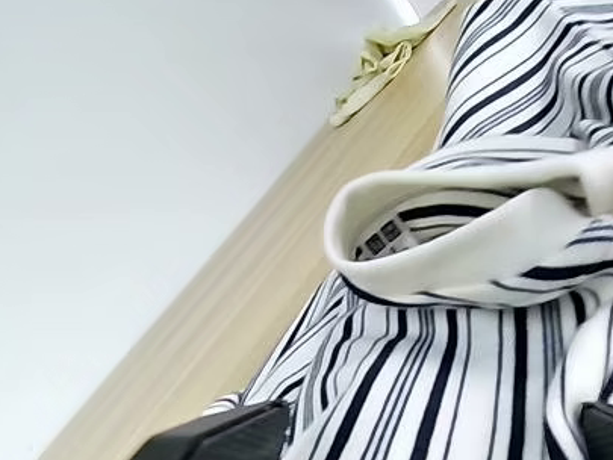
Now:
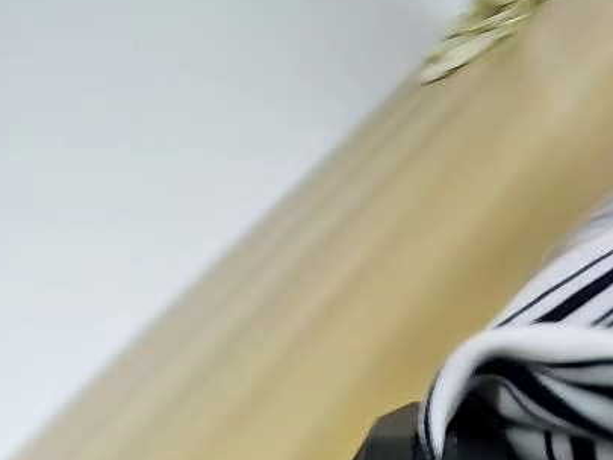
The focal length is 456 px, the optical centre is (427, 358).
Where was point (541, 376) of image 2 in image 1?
moved
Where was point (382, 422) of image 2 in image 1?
moved
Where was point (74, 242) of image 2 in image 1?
out of view
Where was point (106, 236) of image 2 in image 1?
out of view
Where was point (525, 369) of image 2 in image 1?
moved
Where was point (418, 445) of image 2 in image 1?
on the gripper
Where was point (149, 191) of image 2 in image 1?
out of view
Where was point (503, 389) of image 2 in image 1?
moved
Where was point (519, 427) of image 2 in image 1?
moved
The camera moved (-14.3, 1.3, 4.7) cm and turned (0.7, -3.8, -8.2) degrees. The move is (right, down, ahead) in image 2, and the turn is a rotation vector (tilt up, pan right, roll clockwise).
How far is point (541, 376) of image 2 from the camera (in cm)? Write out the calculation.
Same point in image 1: it moved, so can't triangulate
Estimated depth: about 7.2 cm
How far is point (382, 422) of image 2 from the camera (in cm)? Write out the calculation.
Same point in image 1: it moved, so can't triangulate
Estimated depth: about 7.7 cm
